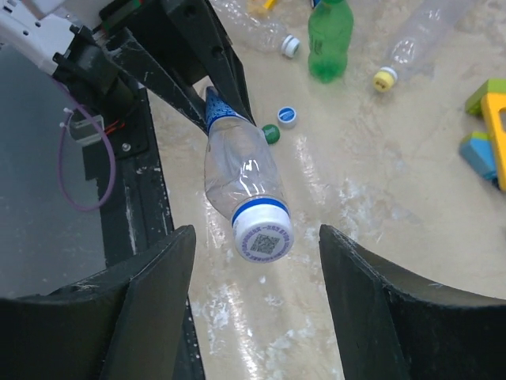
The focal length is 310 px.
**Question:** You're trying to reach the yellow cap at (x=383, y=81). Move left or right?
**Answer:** Right.

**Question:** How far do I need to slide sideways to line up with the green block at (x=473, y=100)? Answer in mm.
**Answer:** Right 304 millimeters.

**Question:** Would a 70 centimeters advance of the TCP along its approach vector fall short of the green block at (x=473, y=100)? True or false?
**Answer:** False.

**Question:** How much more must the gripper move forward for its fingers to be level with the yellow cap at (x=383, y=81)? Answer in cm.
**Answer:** 33.1 centimeters.

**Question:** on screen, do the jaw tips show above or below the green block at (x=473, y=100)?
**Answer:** Below.

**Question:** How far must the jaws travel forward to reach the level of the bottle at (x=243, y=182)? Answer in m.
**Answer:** 0.034 meters.

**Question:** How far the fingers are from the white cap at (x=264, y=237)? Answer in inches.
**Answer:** 0.2 inches.

